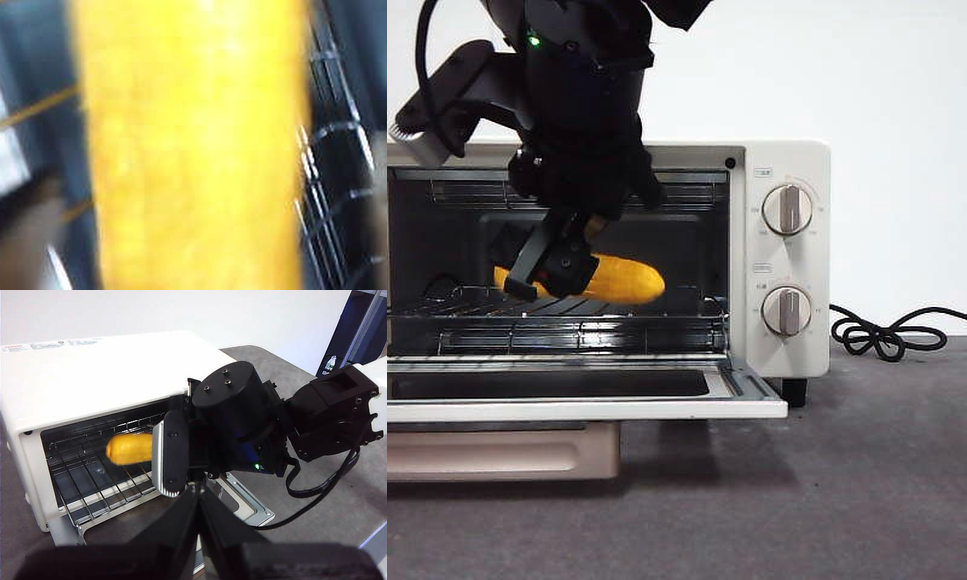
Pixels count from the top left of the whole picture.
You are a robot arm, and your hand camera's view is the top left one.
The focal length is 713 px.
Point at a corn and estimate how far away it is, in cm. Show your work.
Pixel: (194, 146)
Endpoints: (87, 143), (308, 122)
Size in the image = sqrt((308 - 87)^2 + (143 - 122)^2) = 222 px
Actual size ≈ 4.4 cm
Depth = focal length * actual size / size in the image = 713 * 4.4 / 222 = 14.1 cm
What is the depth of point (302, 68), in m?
0.142
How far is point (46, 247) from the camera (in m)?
0.117
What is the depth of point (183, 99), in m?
0.130
